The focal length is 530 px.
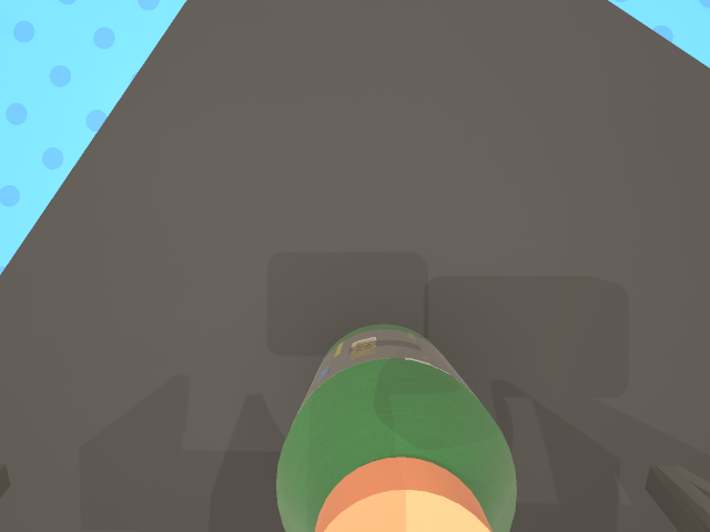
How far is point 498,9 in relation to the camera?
0.194 m

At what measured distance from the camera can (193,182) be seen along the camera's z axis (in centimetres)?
19.7

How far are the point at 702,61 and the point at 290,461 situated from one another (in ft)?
0.643

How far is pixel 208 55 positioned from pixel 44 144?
2.78 inches

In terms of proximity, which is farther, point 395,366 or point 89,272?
point 89,272

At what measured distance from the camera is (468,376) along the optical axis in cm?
19.5

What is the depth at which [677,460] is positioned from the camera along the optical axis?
19.3cm

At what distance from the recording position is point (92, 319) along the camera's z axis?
7.79 inches

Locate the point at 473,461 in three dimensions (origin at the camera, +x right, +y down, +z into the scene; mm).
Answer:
(22, 36, 99)

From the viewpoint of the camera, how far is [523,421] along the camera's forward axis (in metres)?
0.194

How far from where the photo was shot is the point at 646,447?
193 mm

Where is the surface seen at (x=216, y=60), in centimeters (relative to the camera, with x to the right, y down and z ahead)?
(-5.1, -7.6, 19.6)

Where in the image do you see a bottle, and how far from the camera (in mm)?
[393, 444], 95 mm

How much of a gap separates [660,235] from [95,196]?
207 millimetres

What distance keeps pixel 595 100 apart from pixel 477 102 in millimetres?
42

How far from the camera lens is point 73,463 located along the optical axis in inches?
7.81
